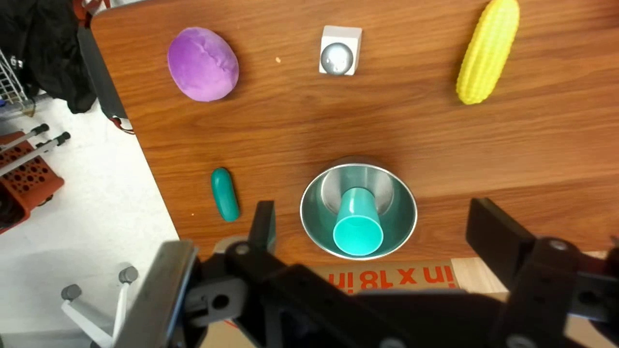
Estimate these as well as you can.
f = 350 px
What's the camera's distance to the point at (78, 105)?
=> 115.5cm
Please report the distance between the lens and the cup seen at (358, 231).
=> 35.6cm
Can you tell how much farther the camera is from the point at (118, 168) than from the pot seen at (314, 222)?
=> 94.2cm
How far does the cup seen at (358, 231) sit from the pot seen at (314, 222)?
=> 6.2cm
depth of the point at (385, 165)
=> 37.4cm
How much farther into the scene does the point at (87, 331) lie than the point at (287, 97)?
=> 123.1cm
